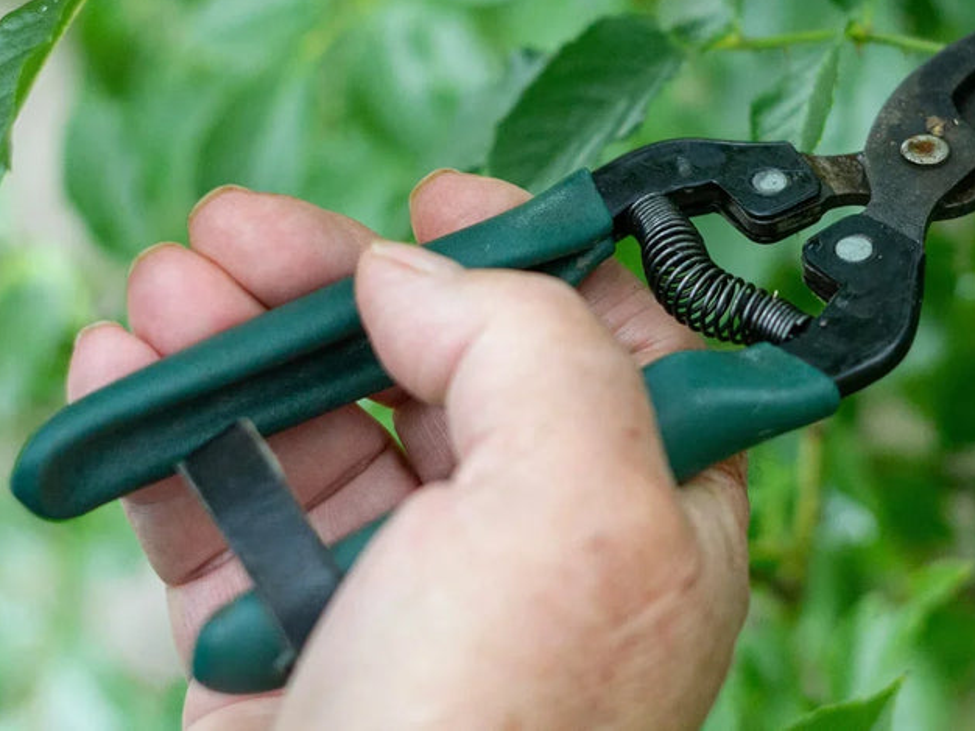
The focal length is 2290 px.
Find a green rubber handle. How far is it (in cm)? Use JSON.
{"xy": [689, 440], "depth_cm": 33.6}
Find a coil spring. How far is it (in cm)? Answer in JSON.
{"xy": [704, 281], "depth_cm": 36.7}
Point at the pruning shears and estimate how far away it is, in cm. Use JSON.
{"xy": [563, 240], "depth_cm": 37.1}
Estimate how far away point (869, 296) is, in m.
0.37
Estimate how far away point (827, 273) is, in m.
0.37
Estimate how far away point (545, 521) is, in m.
0.31
